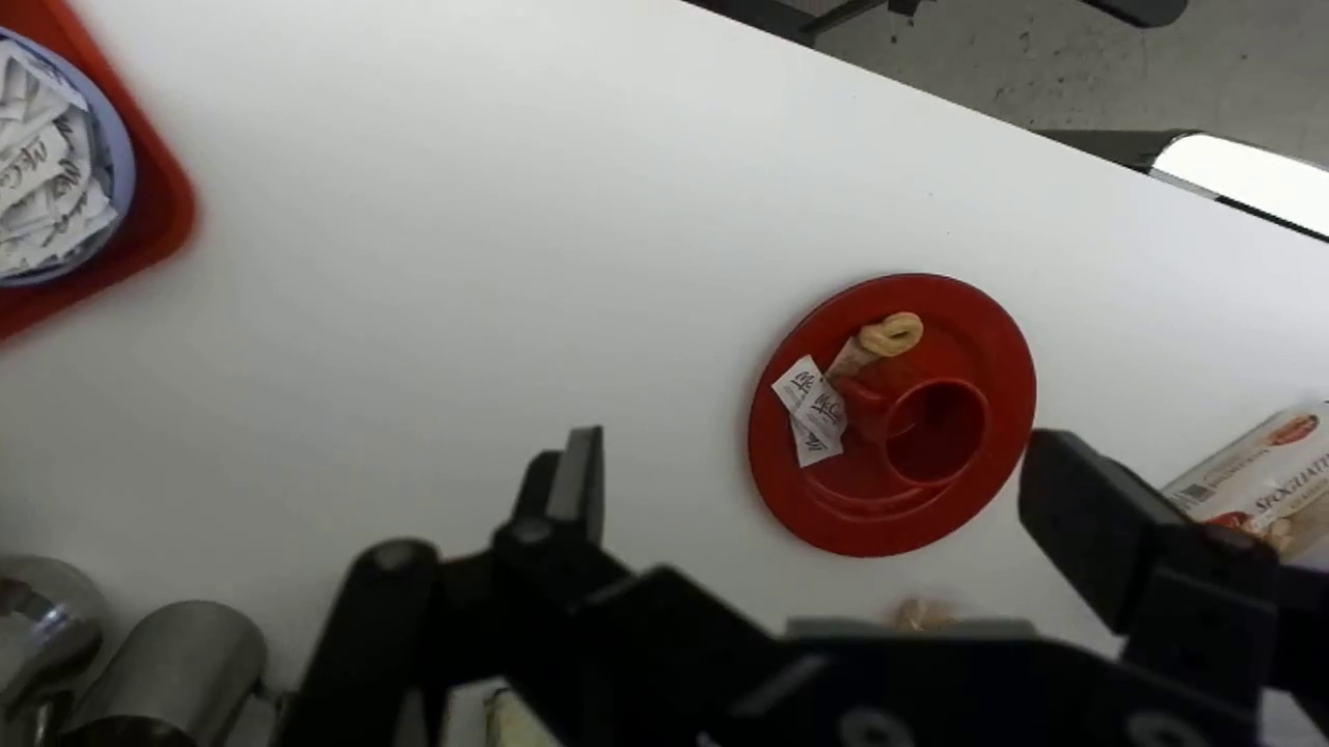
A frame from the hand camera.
Suppose the lens faces south horizontally: is the red cup more to the west or east of the image centre?
=> West.
If the image were mistakenly rotated a full 360 degrees, which side of centre would the red cup land on, right or left?
=> Right.
